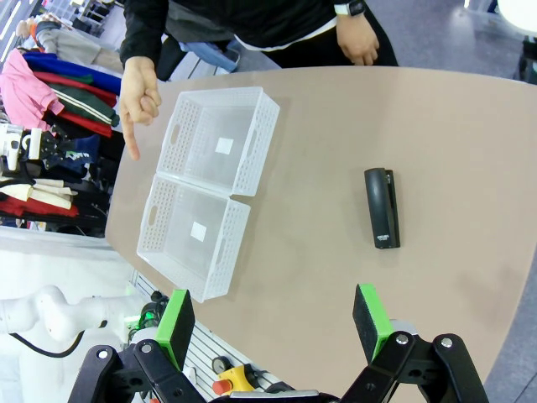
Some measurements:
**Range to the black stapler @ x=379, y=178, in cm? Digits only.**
41

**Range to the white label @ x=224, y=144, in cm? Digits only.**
69

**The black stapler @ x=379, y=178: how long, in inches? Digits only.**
4

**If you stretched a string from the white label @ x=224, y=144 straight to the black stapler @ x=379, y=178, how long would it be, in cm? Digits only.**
40

